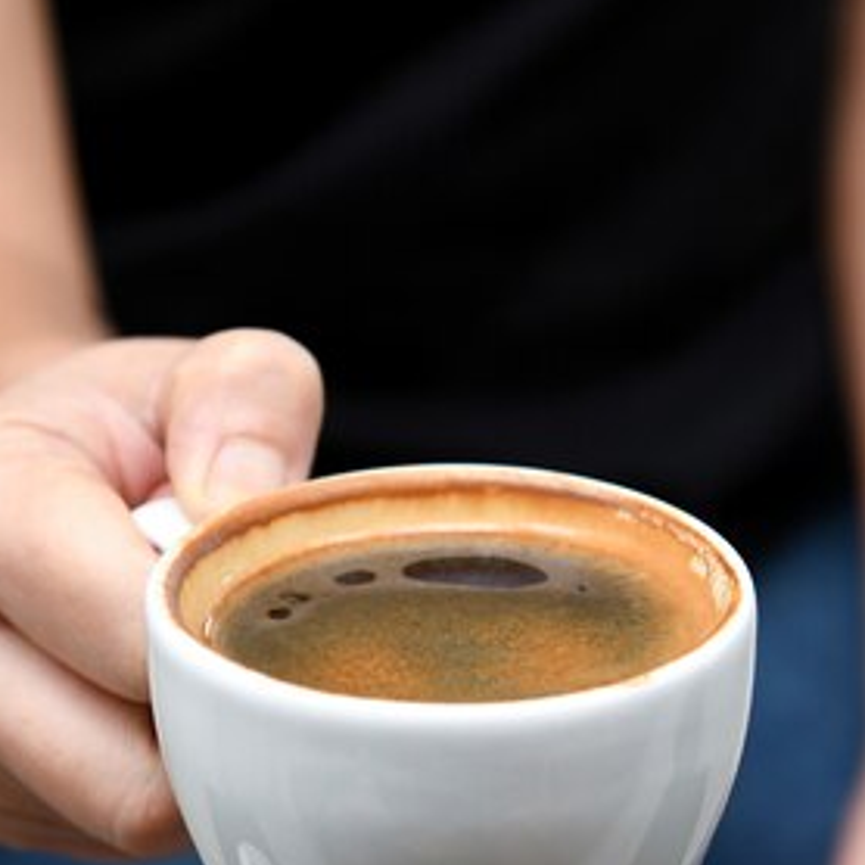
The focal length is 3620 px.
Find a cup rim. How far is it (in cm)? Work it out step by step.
Position in the image: (434, 710)
Endpoints: (147, 605), (751, 605)
Apparent size = 751 - 147 = 604 px
True size ≈ 8.1 cm
Depth = focal length * true size / apparent size = 3620 * 8.1 / 604 = 48.5 cm
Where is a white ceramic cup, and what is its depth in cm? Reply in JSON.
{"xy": [449, 822], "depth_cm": 48.0}
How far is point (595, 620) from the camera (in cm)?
51.0
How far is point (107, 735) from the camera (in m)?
0.523
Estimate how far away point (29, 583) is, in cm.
50.9
